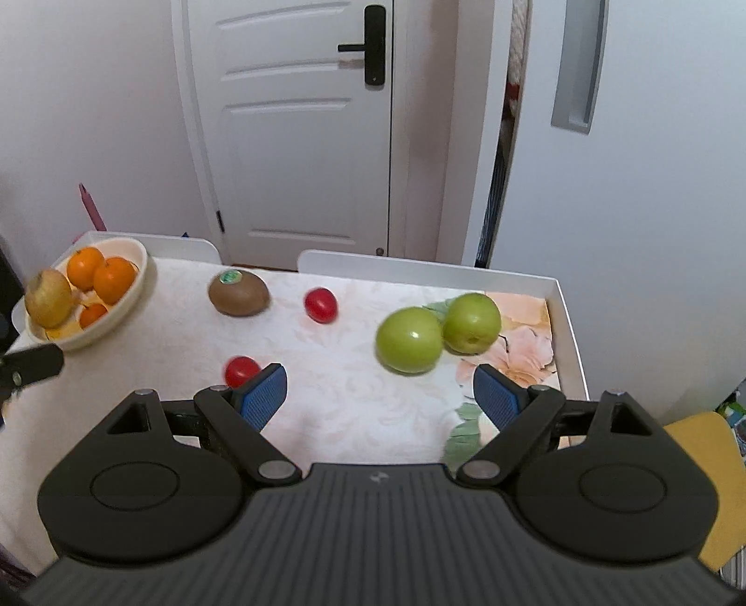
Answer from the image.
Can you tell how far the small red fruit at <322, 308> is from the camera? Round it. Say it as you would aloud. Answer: Thirty-one centimetres
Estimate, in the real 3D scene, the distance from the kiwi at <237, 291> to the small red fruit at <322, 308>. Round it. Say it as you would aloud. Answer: Eight centimetres
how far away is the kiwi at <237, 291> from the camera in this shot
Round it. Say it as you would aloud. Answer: Thirty-one centimetres
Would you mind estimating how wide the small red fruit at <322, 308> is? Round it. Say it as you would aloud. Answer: Three centimetres
